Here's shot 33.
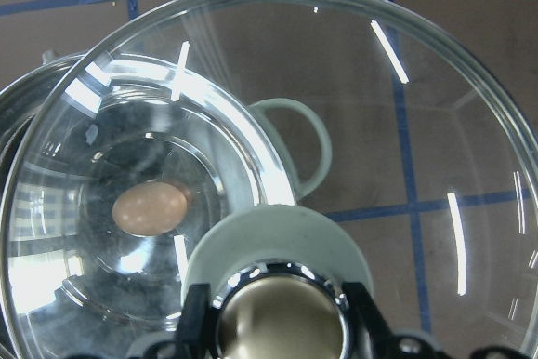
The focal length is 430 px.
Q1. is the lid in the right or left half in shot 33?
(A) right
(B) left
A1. (A) right

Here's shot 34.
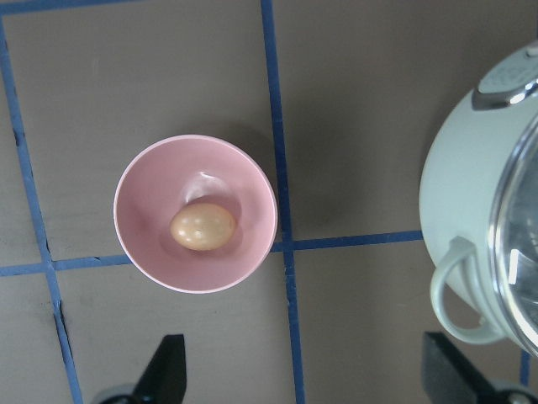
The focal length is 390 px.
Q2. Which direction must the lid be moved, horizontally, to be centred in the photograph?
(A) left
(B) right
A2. (A) left

